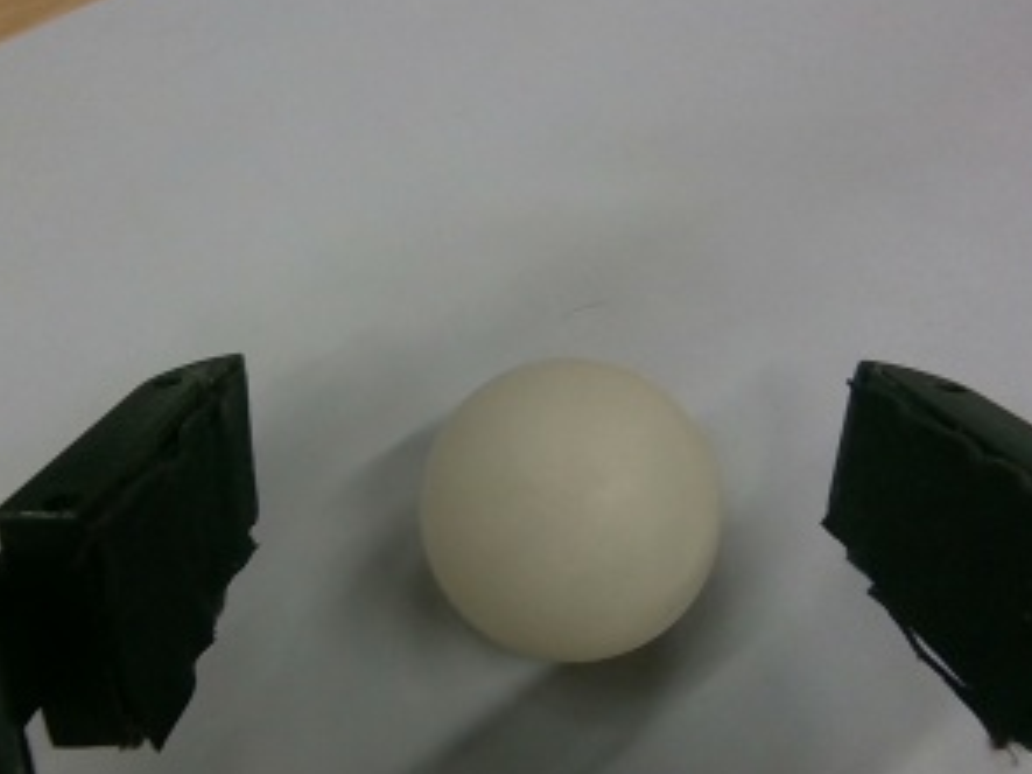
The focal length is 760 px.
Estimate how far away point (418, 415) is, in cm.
13.1
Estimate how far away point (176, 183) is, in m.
0.157
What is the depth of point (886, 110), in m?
0.163
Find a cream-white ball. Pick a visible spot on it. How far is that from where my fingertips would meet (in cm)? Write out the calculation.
Where the fingertips would meet: pixel (540, 430), depth ≈ 11.4 cm
Cream-white ball: pixel (571, 513), depth ≈ 8.6 cm
Ahead = object depth - fingertip depth = 8.6 - 11.4 = -2.8 cm
Right of the fingertips ≈ 0.1 cm
Down from the fingertips ≈ 0.7 cm
Straight-line distance = sqrt(ahead^2 + right^2 + down^2) = sqrt((-2.8)^2 + 0.1^2 + 0.7^2) = 2.9 cm
